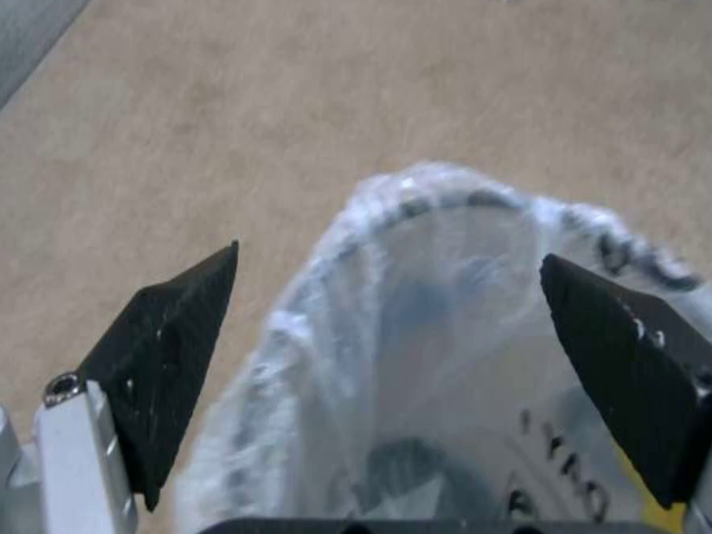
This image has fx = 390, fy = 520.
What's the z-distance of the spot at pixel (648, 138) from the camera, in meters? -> 0.612 meters
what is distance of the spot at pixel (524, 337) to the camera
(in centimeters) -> 24.5 centimeters
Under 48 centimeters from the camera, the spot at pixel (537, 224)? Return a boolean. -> True
